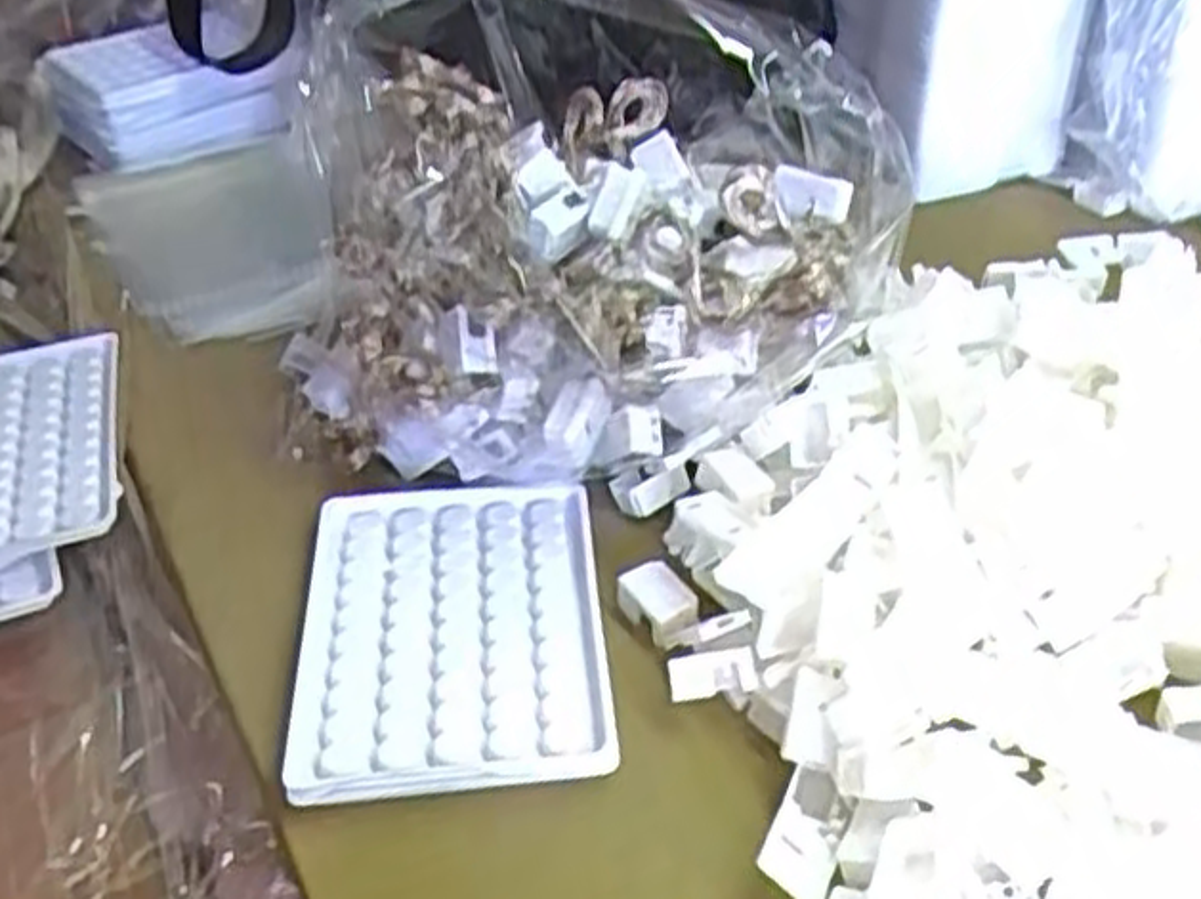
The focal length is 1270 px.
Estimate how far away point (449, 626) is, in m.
0.41
